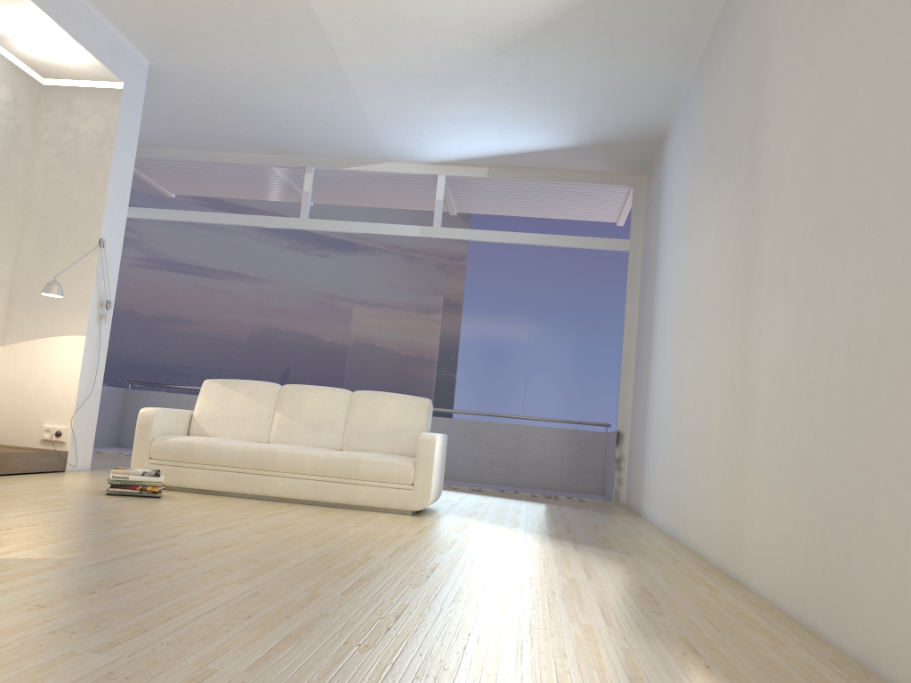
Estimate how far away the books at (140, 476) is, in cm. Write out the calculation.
Opposite edges: (110, 475), (164, 477)
Real span ≈ 34.7 cm
Span in the image = √((164 - 110)² + (477 - 475)²) = 54 px
Focal length ≈ 790 px
Depth = focal length · real span / span in the image = 790 · 34.7 / 54 = 507.6 cm
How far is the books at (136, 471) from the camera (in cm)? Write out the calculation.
Opposite edges: (111, 470), (161, 473)
Real span ≈ 32.1 cm
Span in the image = √((161 - 111)² + (473 - 470)²) = 50 px
Depth = focal length · real span / span in the image = 790 · 32.1 / 50 = 507.2 cm
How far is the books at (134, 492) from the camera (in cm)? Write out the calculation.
Opposite edges: (106, 490), (162, 494)
Real span ≈ 36.0 cm
Span in the image = √((162 - 106)² + (494 - 490)²) = 56 px
Depth = focal length · real span / span in the image = 790 · 36.0 / 56 = 507.9 cm
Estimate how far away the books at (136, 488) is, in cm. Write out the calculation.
Opposite edges: (108, 488), (164, 488)
Real span ≈ 35.6 cm
Span in the image = 164 - 108 = 56 px
Depth = focal length · real span / span in the image = 790 · 35.6 / 56 = 502.2 cm
